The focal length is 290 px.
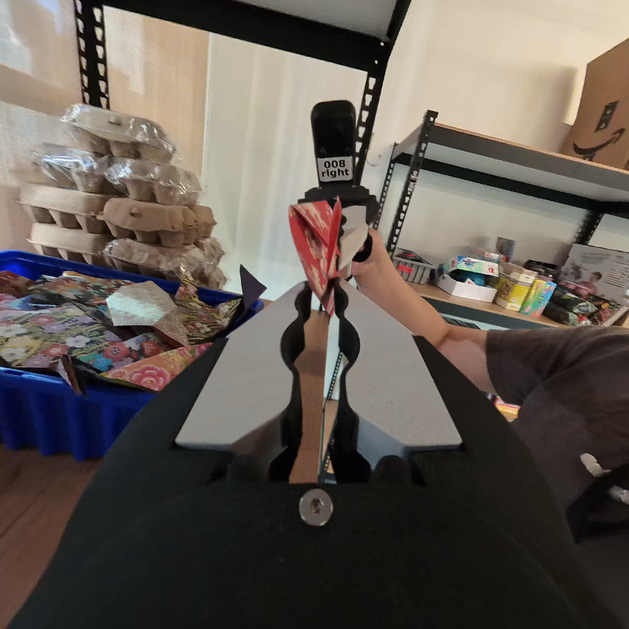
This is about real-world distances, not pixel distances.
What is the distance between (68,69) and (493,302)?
5.300 feet

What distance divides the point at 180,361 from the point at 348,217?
22.1cm

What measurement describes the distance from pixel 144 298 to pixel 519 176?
1.651 m

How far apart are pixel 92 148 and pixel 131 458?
2.200 ft

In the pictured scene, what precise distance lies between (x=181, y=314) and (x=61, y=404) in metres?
0.157

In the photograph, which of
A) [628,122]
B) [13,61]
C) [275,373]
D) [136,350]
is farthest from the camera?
[628,122]

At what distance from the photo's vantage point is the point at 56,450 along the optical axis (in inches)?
11.61

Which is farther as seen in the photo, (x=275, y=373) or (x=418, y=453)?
(x=275, y=373)

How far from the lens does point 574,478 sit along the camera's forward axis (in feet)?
0.906

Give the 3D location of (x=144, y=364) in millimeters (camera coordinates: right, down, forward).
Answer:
(-155, 45, 268)

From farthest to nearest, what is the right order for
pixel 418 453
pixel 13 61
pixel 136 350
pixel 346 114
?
pixel 13 61 > pixel 136 350 > pixel 346 114 > pixel 418 453

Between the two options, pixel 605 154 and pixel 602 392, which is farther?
pixel 605 154

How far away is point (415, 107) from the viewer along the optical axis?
1.431 meters

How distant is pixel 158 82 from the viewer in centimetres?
77.8

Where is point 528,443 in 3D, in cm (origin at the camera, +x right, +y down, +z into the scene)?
(25.1, 15.0, 33.1)

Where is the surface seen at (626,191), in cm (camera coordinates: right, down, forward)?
(113.2, -44.6, 99.0)

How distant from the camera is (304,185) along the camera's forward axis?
5.287 feet

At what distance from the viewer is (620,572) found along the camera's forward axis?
22.2 cm

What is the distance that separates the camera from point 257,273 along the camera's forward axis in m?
1.837

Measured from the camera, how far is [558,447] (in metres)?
0.303

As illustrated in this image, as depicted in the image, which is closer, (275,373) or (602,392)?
(275,373)

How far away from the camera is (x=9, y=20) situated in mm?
466

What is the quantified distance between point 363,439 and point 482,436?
2.7cm
